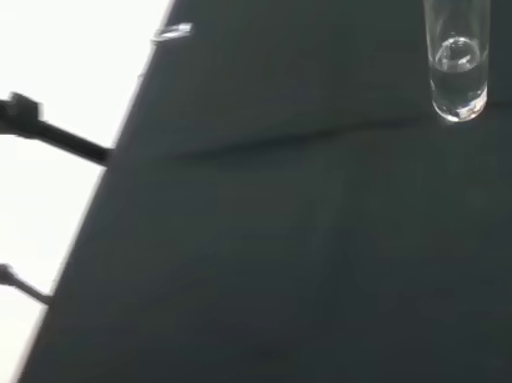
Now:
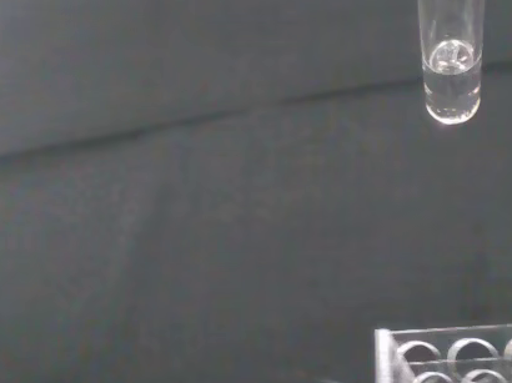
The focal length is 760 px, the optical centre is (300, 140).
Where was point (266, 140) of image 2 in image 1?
[457, 142]
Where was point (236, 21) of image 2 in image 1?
[424, 31]
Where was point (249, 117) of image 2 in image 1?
[439, 120]
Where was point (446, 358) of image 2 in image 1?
out of view
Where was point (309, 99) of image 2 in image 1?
[500, 104]
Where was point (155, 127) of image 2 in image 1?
[348, 128]
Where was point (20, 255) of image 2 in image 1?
[228, 237]
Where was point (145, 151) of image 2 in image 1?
[339, 149]
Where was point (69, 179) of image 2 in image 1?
[269, 172]
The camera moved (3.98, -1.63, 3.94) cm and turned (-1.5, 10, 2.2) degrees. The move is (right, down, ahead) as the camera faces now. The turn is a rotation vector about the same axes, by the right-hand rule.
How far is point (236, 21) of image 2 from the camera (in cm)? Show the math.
Match in image 1: (424, 31)
Lens distortion: small
With the camera's turn undone = (424, 31) rotated by (1.5, -10, -2.2) degrees = (286, 10)
Disparity in x = 286 − 236 = 50 px
Pixels from centre = 286 − 300 = -14 px
Depth = (focal length × move right − pixels from centre × move ahead) ÷ disparity = (760 × 3.98 − (-14) × 3.94) ÷ 50 = (3024.8 − (-55.16)) ÷ 50 = 3079.96 ÷ 50 = 61.6 cm
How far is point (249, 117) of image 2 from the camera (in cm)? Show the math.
Match in image 1: (439, 120)
Lens distortion: small
With the camera's turn undone = (439, 120) rotated by (1.5, -10, -2.2) degrees = (304, 98)
Disparity in x = 304 − 249 = 55 px
Pixels from centre = 304 − 300 = 4 px
Depth = (focal length × move right − pixels from centre × move ahead) ÷ disparity = (760 × 3.98 − 4 × 3.94) ÷ 55 = (3024.8 − 15.76) ÷ 55 = 3009.04 ÷ 55 = 54.7 cm
